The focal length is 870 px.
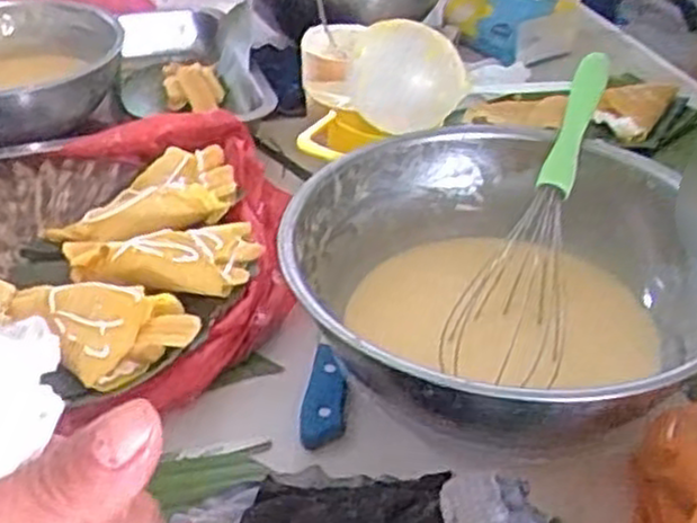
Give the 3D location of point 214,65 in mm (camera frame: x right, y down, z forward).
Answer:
(-128, -187, 835)

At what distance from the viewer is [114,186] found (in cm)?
67.9

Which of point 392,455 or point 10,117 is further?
point 10,117

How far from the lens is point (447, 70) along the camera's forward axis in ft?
2.04

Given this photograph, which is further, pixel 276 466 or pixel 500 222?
pixel 500 222

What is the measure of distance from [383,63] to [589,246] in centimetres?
20.5

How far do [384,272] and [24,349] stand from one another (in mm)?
401

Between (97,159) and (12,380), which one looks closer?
(12,380)

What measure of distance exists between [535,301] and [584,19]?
46.6cm

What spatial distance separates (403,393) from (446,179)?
0.681 ft

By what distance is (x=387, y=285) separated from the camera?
1.959 ft

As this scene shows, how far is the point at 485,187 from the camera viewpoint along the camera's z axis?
0.60 m

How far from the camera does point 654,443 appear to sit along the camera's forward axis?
43.0cm

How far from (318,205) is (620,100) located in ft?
1.26

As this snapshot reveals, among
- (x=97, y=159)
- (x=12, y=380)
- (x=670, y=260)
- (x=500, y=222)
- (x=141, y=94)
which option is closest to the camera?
(x=12, y=380)

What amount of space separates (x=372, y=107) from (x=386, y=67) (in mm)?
34

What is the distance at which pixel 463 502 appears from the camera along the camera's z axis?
37.0 centimetres

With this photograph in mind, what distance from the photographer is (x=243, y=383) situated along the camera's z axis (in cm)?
53.1

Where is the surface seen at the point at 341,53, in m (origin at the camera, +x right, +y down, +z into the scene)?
(-0.006, -0.175, 0.734)

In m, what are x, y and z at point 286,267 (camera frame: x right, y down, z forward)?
(-0.032, 0.003, 0.443)

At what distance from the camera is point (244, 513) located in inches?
16.38

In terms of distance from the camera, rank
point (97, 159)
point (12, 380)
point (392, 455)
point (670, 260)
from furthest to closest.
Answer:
point (97, 159) > point (670, 260) > point (392, 455) > point (12, 380)

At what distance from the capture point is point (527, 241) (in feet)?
1.83
